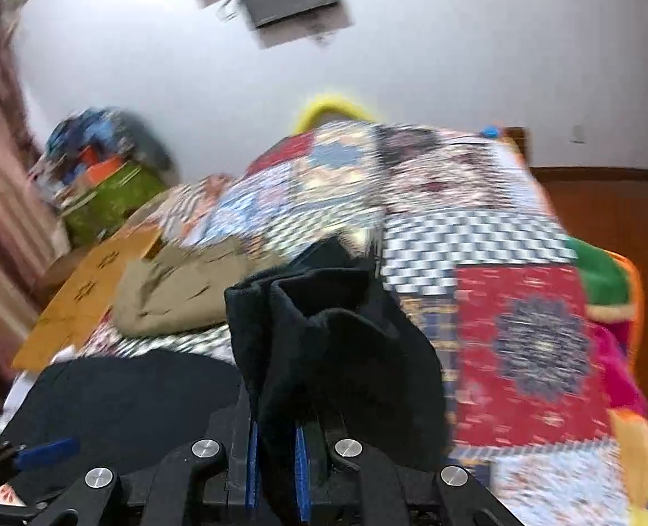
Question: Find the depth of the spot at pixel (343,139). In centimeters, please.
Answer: 81.8

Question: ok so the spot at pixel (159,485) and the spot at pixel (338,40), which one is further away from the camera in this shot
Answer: spot at pixel (338,40)

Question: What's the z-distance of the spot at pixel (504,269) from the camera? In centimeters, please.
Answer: 37.7

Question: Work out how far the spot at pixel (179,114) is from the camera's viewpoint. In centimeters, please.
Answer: 154.1

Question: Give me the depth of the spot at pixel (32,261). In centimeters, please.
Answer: 129.5

